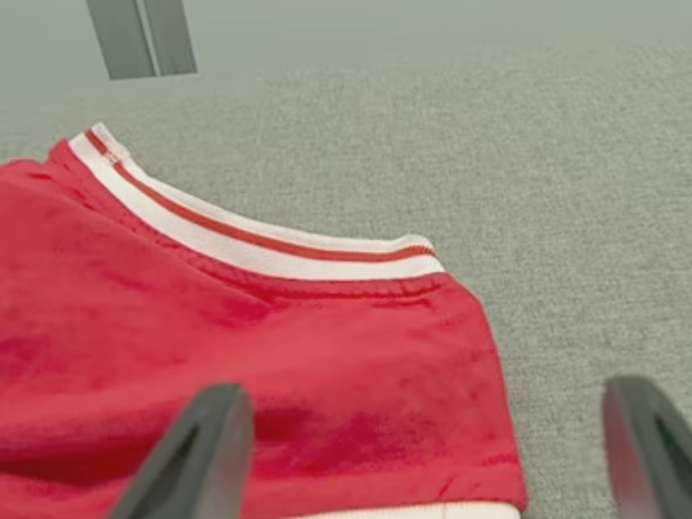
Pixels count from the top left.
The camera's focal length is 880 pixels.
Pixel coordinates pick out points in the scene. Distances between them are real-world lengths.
Query: If I drew a straight line from the point at 426,312 to the point at 129,362, how long would it be? Round it. Write numbers in words.
Result: eight centimetres
Query: Which sits in front relative to the camera, the point at 633,271 or the point at 426,312?
Result: the point at 426,312
Query: Which is farther from the spot the photo was taken from, the point at 560,54 or the point at 397,433?
Result: the point at 560,54
Query: Can you tell if the point at 274,346 is more than 34 centimetres away from the camera?
Result: nope
Query: How distant is the point at 274,346 from the point at 397,433? Round it. Write numbers in words.
Result: four centimetres
Query: So how far away from us is the point at 574,17 in this picture? Round it. Write numbers in words.
Result: seventy-five centimetres
